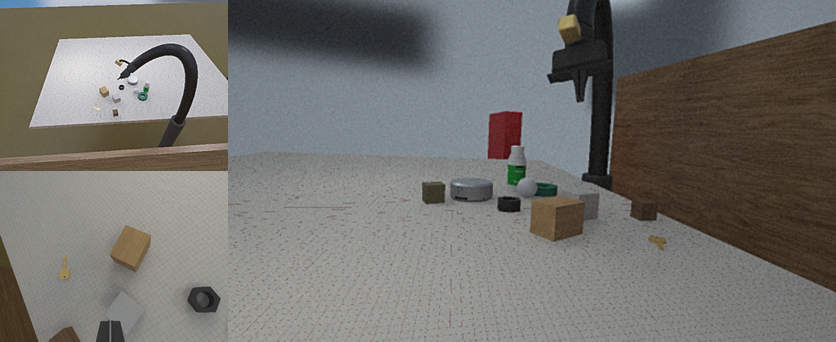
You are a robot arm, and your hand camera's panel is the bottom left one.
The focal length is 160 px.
Which of these two is further from the camera: pixel (75, 274), the block near (124, 312)? pixel (75, 274)
Give me the depth of the nut near (211, 296). about 25.3 centimeters
Measure the straight-line distance from the block near (124, 312) to pixel (68, 330). about 11.0 centimeters
Check which of pixel (29, 322) and the key near (64, 270) is farther from the camera. pixel (29, 322)
